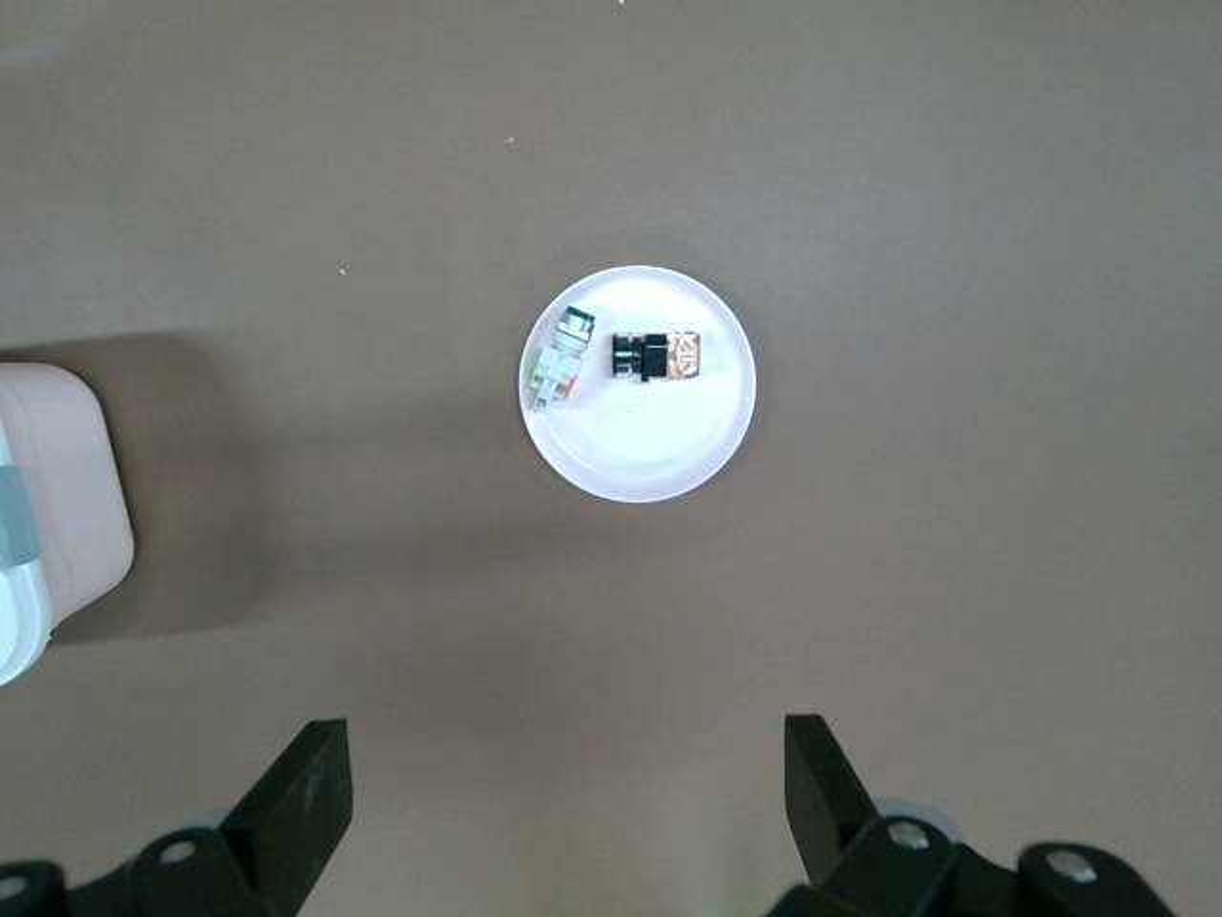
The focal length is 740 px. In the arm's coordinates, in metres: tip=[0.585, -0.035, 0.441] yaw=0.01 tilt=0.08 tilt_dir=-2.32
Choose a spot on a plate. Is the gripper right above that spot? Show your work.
Plate: at (634, 440)
Where the gripper would land: (627, 439)
Gap right in the image ≈ 0.006 m
Gap up in the image ≈ -0.001 m
Image right, in the arm's axes = (cos(yaw), sin(yaw)) = (cos(0.01), sin(0.01)) = (1.000, 0.010)
Image up, in the arm's axes = (-sin(yaw), cos(yaw)) = (-0.010, 1.000)
Move = gap right × image right + gap up × image up = 0.006 × (1.000, 0.010) + (-0.001) × (-0.010, 1.000) = (0.006, -0.001) m
Target = tip + move = (0.585, -0.035) + (0.006, -0.001) = (0.591, -0.036) m
Distance to move = √(0.006² + (-0.001)²) = 0.006 m
Lined up (within 0.02 m)? 0.006 < 0.02, so yes
